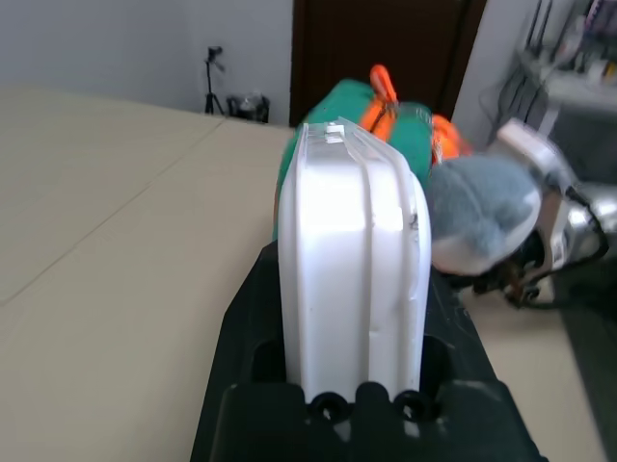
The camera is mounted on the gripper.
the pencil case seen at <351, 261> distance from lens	70 mm
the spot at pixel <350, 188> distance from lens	73 mm
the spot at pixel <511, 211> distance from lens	209 mm
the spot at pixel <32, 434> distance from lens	290 mm
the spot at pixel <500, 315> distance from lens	452 mm
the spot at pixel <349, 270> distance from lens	70 mm
